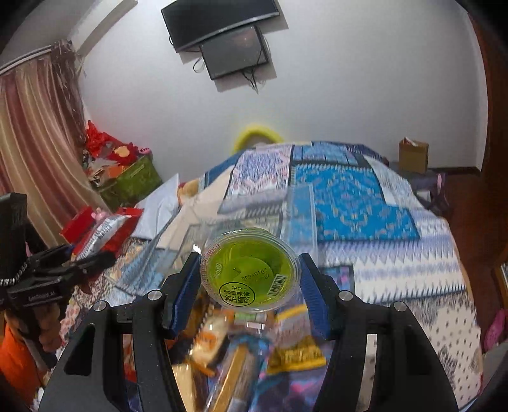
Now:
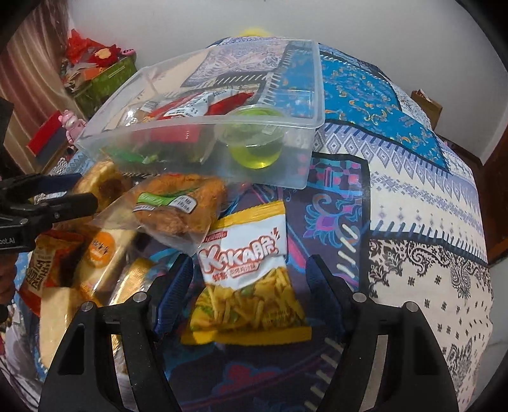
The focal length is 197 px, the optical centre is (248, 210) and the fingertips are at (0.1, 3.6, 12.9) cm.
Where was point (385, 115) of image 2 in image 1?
[366, 218]
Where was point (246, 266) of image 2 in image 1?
[292, 336]
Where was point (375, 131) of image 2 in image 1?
[358, 238]
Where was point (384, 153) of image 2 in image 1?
[364, 253]
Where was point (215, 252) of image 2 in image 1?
[277, 333]
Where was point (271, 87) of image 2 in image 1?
[287, 217]
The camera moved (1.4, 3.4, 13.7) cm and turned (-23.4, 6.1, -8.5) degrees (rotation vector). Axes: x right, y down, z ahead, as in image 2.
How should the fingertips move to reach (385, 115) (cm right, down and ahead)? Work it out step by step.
In image 1: (366, 218)
Lens distortion: too large to triangulate
Depth: about 18.0 cm
Right of the camera: about 17.3 cm
Down from the camera: about -12.0 cm
From the fingertips = (right, down, depth) - fingertips = (17.3, -12.0, 18.0) - (0.1, 3.6, 12.9) = (17.2, -15.6, 5.1) cm
If I closed now, would that point be between the fingertips? no
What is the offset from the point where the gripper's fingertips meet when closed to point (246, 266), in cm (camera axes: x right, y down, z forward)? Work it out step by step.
In image 1: (292, 336)
Lens distortion: too large to triangulate
Depth: about 10.5 cm
Right of the camera = (x - centre x) * depth / focal length = (246 - 248) * 10.5 / 197 = -0.1 cm
Down from the camera = (y - centre y) * depth / focal length = (266 - 210) * 10.5 / 197 = 3.0 cm
From the fingertips = (right, down, depth) - fingertips = (-0.1, 3.0, 10.5) - (0.1, 3.6, 12.9) = (-0.2, -0.6, -2.4) cm
If I closed now, would that point be between the fingertips? maybe
